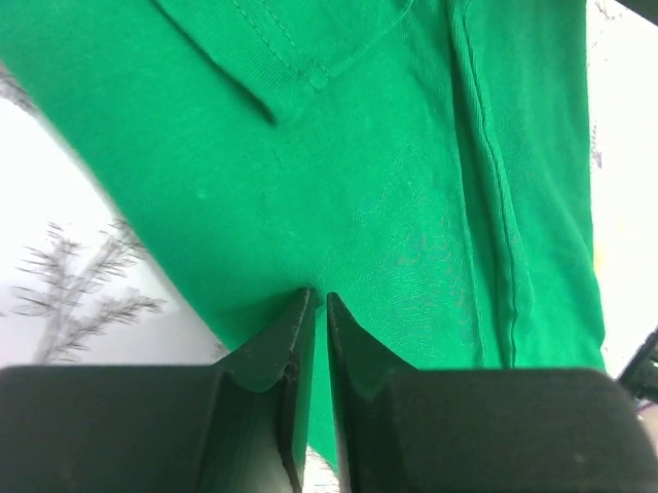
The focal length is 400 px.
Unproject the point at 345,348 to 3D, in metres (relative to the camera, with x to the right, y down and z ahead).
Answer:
(0.006, 0.022, 0.090)

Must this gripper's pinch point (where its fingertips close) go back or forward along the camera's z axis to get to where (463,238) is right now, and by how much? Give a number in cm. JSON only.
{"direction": "forward", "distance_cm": 3.8}

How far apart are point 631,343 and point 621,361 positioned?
0.023 metres

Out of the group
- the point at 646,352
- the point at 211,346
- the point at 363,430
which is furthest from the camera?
the point at 646,352

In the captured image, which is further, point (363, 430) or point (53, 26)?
point (53, 26)

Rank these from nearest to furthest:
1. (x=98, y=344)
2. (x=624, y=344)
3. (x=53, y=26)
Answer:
(x=53, y=26)
(x=98, y=344)
(x=624, y=344)

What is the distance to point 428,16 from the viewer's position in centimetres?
14.7

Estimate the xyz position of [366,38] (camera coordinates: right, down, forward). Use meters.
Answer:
(0.015, -0.071, 0.135)

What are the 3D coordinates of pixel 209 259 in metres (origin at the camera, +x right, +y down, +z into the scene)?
(-0.035, 0.003, 0.125)

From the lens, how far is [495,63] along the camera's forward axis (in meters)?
0.172

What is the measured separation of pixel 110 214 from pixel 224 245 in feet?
0.110

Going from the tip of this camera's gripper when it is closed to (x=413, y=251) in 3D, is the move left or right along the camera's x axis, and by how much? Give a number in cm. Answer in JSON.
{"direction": "right", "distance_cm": 4.1}

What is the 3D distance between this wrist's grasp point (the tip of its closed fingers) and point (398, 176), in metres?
0.057

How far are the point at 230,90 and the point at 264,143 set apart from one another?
0.018 metres

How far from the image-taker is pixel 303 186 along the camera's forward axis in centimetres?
13.6

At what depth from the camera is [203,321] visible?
5.20 inches

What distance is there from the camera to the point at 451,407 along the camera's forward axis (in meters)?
0.031

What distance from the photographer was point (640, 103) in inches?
10.77

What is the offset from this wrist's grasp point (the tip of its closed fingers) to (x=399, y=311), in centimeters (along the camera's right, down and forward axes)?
(3.6, 0.9, 2.7)

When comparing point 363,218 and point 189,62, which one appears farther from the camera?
point 363,218

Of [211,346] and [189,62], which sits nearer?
[189,62]

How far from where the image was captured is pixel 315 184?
0.138 meters

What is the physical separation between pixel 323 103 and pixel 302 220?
3.9 cm

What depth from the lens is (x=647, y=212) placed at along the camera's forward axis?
1.135 feet

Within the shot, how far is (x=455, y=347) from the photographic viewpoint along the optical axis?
0.673ft

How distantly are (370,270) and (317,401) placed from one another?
0.191ft
